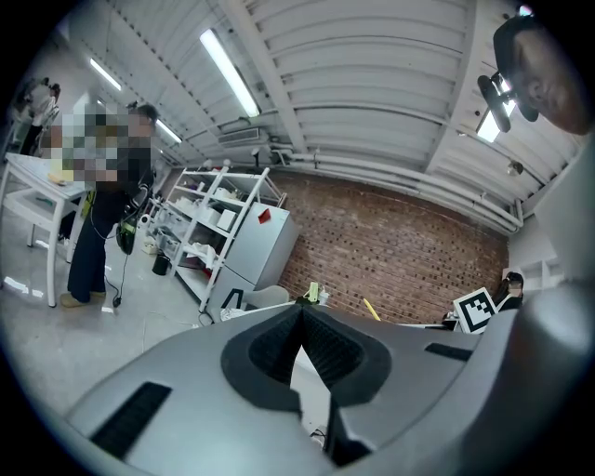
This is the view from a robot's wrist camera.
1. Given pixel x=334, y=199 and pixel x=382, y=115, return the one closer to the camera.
pixel x=382, y=115
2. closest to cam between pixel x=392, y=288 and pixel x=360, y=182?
pixel x=392, y=288
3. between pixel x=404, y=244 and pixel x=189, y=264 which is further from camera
pixel x=189, y=264
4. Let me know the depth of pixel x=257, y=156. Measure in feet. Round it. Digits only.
7
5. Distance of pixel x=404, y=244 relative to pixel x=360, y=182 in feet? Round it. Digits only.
4
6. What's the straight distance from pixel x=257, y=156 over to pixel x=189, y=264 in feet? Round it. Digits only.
7
